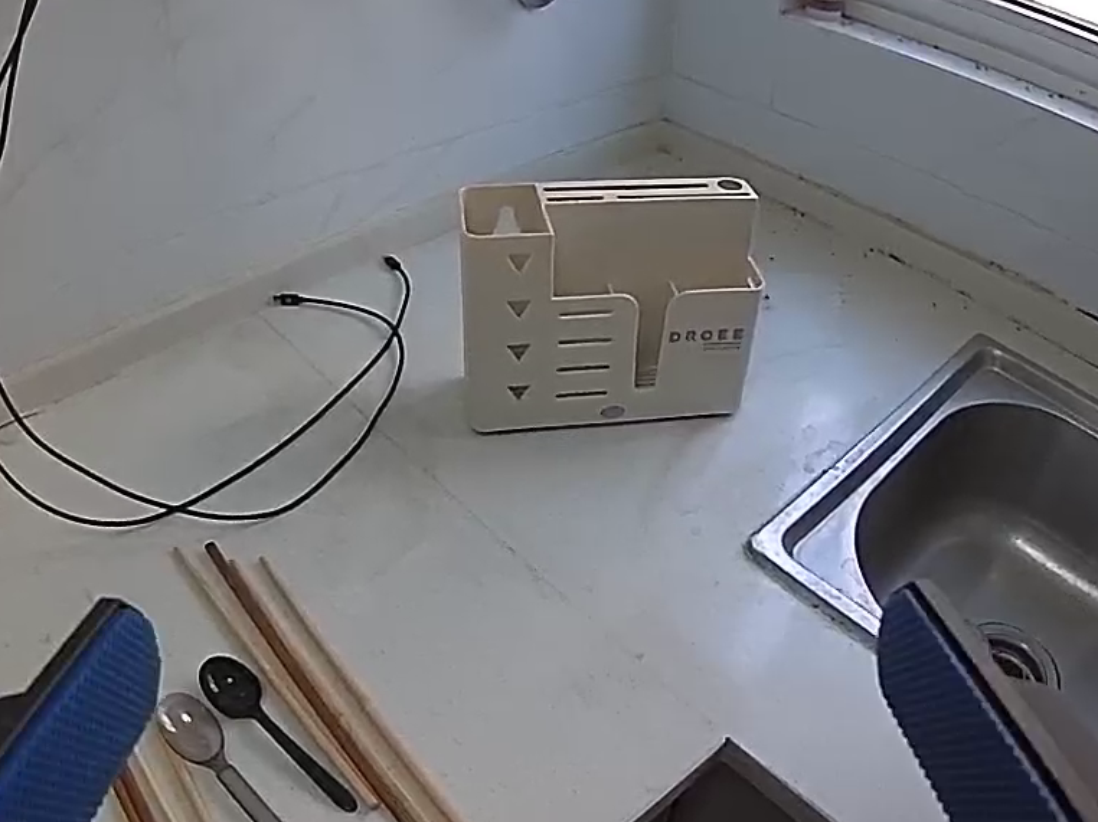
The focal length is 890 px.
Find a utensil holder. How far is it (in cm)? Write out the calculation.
Location: (608, 305)
Edges: (462, 310), (767, 299)
Apparent span = √((767 - 462)² + (310 - 299)²) = 305 px
Actual span ≈ 21.6 cm
Distance = focal length × actual span / apparent span = 890 × 21.6 / 305 = 63.0 cm
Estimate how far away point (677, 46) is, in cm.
100.9
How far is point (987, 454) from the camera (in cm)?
72.1
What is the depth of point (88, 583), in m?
0.542
